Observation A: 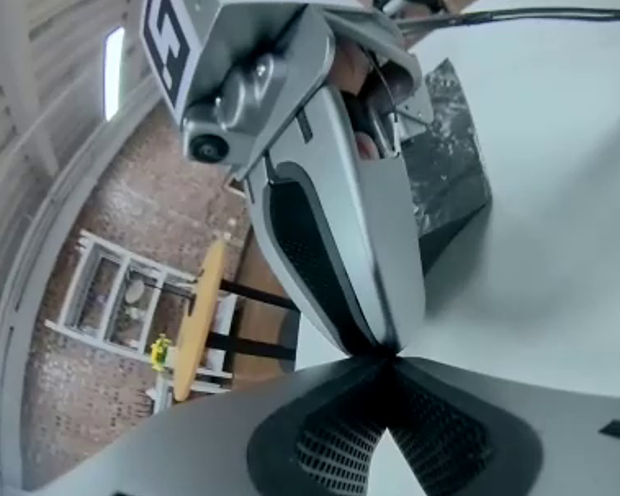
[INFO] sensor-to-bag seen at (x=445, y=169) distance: 0.25 meters
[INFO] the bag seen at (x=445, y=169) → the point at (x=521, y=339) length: 0.20 meters
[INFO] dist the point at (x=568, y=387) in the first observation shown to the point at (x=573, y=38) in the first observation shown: 0.39 meters
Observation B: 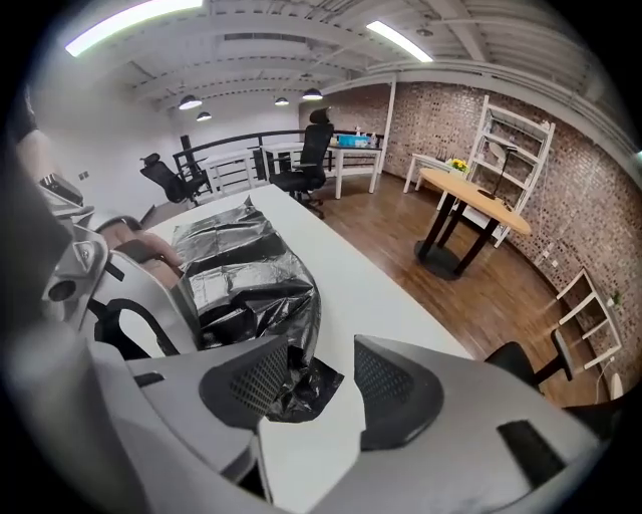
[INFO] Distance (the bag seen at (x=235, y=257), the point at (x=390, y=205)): 2.39 meters
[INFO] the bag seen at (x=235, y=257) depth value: 0.23 meters
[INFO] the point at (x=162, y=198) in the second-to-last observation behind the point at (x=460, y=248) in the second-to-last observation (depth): 3.26 meters
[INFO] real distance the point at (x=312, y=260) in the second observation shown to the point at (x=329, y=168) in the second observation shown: 3.36 meters
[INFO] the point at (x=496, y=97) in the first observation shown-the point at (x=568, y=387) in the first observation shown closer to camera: The point at (x=568, y=387) in the first observation shown
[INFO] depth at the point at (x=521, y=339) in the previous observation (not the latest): 0.13 meters
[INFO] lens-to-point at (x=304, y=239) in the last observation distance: 0.27 meters
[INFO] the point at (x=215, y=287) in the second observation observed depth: 0.19 meters
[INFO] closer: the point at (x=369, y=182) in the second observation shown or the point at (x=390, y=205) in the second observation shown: The point at (x=390, y=205) in the second observation shown
